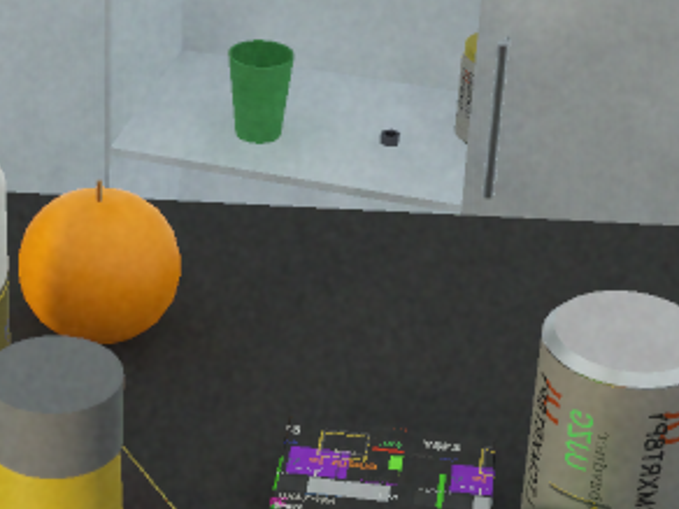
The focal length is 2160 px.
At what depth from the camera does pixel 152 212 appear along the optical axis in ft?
3.30

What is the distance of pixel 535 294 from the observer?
108.4 centimetres

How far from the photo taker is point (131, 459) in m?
0.93

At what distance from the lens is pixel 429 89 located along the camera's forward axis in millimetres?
2397

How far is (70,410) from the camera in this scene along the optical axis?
45.2 cm

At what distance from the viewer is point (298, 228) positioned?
1.13 metres

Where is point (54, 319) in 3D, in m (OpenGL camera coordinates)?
(-0.132, -0.030, -0.995)

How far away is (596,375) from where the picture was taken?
0.81 m

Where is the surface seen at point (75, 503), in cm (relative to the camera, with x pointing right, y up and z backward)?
(-5.7, -5.4, -46.5)

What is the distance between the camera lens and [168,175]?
2.49 metres

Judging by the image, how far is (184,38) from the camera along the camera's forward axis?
2444 millimetres
